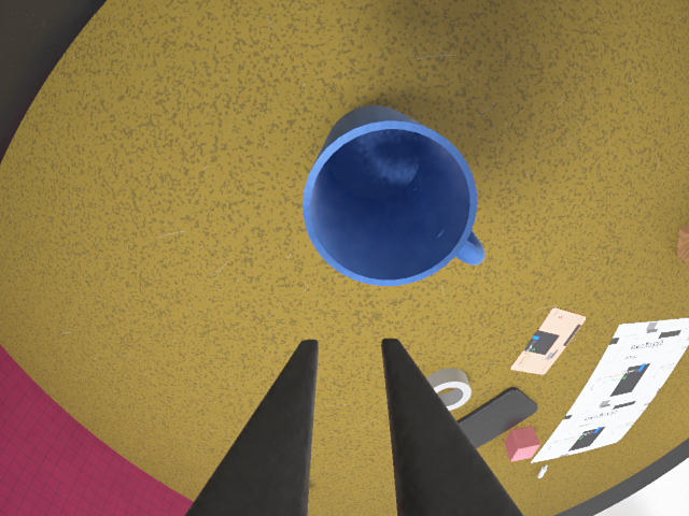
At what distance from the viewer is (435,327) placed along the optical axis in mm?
306

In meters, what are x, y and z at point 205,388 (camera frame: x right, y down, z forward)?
(-0.160, 0.150, 0.358)

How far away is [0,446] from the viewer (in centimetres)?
28.3

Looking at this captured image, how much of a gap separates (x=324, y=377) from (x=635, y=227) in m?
0.35

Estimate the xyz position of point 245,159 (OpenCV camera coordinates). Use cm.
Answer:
(-7.1, -7.1, 23.8)

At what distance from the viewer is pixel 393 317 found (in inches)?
11.87

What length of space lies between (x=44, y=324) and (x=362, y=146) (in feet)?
1.47

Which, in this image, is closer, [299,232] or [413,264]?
[413,264]

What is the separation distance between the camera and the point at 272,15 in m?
0.19

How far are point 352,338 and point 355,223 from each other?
0.486 feet

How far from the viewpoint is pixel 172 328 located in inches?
12.46

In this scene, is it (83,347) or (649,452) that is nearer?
(83,347)

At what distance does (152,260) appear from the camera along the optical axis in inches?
11.02

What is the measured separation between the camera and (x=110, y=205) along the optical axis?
0.26 m

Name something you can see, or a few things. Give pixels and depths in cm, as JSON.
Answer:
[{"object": "block", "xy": [521, 443], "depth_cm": 36.9}, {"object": "phone", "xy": [497, 416], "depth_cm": 36.3}, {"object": "card", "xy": [548, 342], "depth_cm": 31.6}, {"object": "mug", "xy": [390, 200], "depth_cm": 23.8}]

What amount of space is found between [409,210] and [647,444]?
813 mm

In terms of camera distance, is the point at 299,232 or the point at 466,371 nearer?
the point at 299,232

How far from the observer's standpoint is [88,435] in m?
0.44
